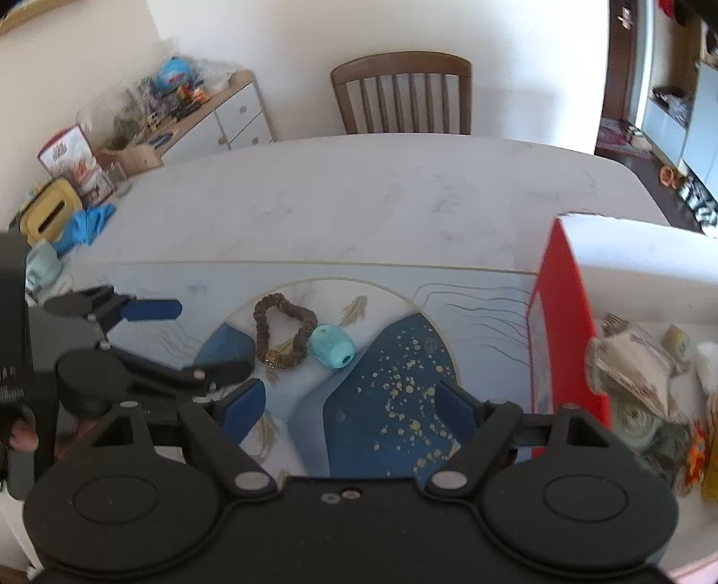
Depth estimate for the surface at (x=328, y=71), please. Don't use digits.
Ninety-seven centimetres
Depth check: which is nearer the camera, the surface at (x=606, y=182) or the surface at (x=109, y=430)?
The surface at (x=109, y=430)
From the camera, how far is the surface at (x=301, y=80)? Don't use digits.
One hundred one centimetres
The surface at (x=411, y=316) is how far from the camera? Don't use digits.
Twenty-nine centimetres
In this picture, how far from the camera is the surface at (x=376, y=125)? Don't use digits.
One hundred five centimetres
